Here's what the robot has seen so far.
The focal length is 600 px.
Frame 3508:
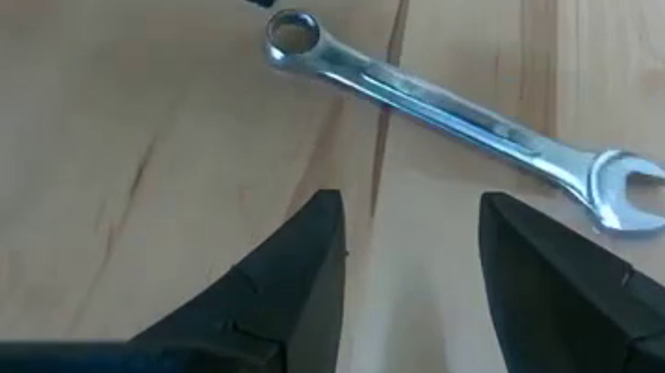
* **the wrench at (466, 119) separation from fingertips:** 5 cm.
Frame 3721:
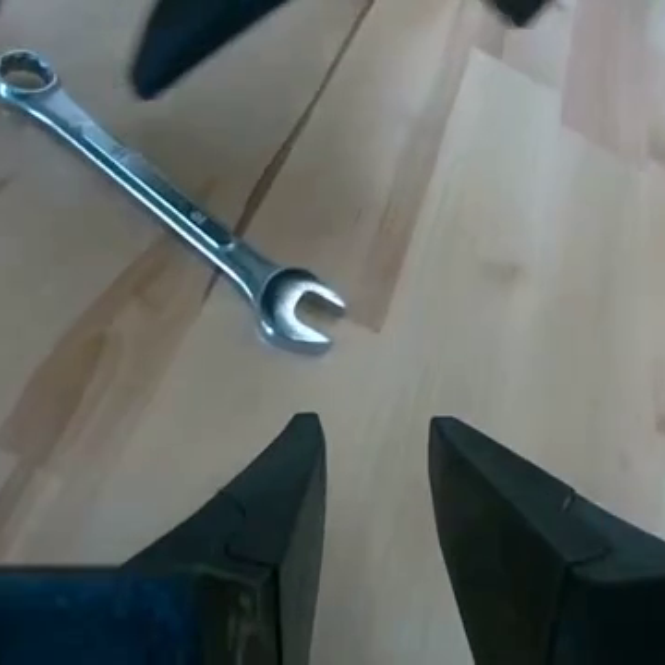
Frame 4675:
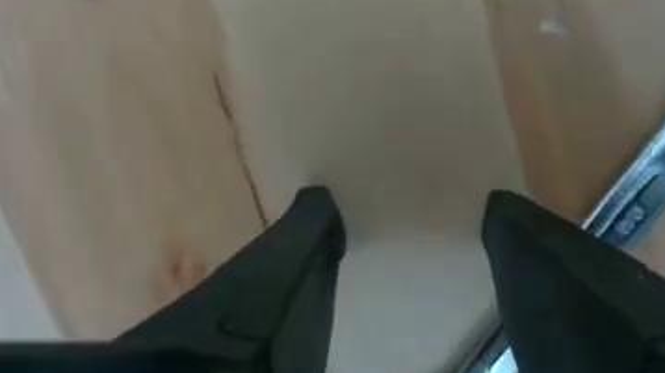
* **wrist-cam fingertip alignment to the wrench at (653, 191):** Right: 4 cm, up: 1 cm.
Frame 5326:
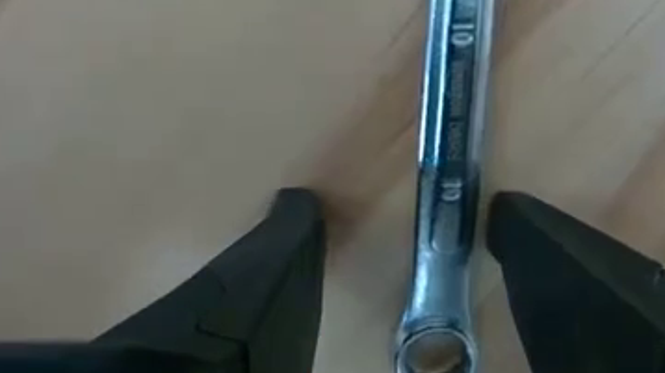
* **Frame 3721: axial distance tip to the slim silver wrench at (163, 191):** 6 cm.
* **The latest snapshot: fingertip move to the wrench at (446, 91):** Right: 0 cm, up: 3 cm, back: 1 cm.
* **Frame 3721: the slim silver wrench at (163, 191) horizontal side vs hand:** Left.
